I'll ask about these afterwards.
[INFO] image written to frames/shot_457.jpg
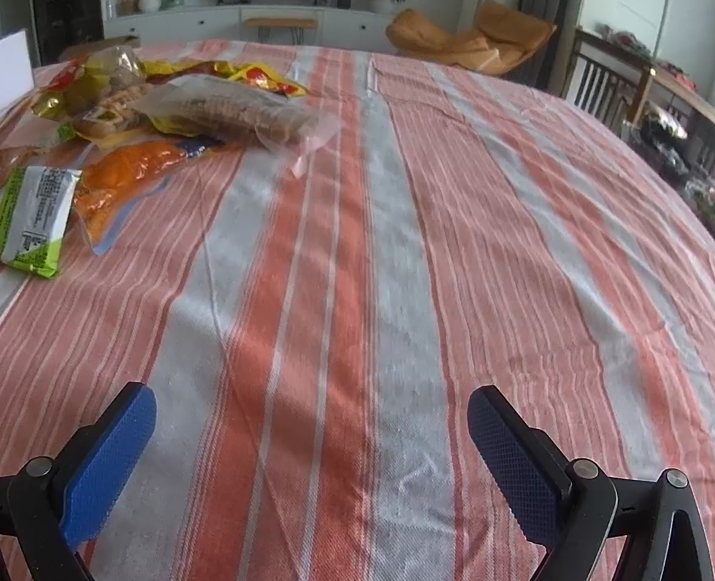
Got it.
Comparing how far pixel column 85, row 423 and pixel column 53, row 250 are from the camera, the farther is pixel column 53, row 250.
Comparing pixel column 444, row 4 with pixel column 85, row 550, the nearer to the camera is pixel column 85, row 550.
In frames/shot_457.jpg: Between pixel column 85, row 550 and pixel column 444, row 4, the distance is 311.7 centimetres.
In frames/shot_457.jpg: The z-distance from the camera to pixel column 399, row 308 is 15.6 centimetres.
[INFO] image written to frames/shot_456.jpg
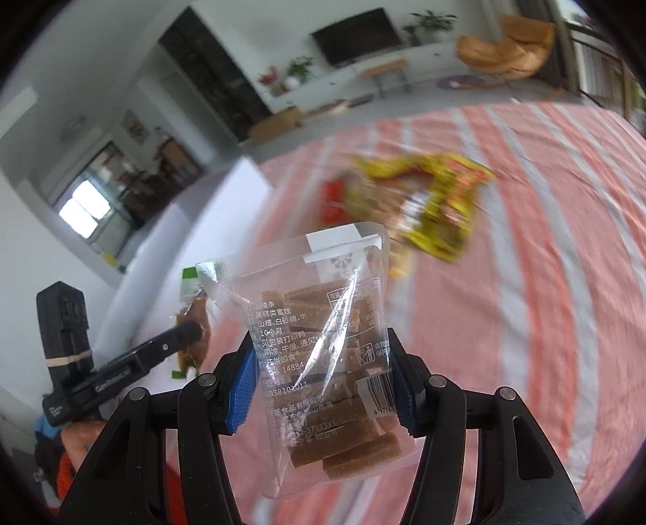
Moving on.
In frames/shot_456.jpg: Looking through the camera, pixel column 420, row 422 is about 6.3 centimetres away.
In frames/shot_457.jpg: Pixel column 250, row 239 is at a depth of 17.1 centimetres.
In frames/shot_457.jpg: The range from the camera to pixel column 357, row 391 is 12.6 centimetres.
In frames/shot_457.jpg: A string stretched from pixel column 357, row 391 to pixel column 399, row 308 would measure 4.3 centimetres.
